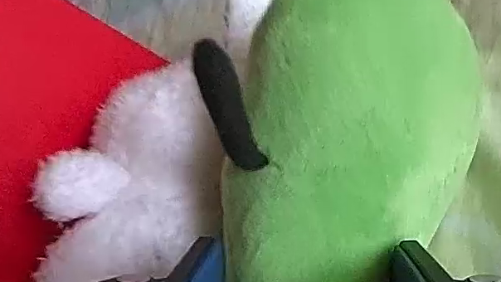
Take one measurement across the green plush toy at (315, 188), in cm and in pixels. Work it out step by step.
Real size ≈ 5.4 cm
Edge pixels: (223, 191), (460, 184)
Size in pixels = √((460 - 223)² + (191 - 184)²) = 237 px
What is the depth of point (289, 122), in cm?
12.6
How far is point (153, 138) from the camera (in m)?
0.20
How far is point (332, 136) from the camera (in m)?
0.12
